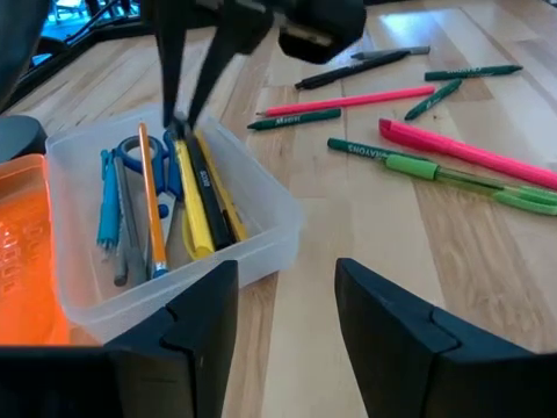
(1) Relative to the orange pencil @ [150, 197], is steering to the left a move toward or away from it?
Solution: toward
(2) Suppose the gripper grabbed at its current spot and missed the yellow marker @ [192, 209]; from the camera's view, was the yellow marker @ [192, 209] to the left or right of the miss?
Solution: left
